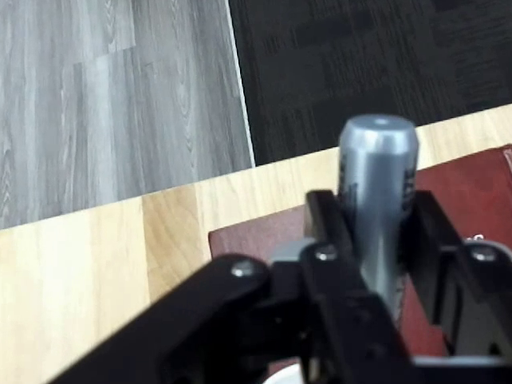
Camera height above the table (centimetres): 39.4
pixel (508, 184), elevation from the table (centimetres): 4.1
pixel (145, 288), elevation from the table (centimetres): 0.0
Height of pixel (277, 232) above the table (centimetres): 3.9
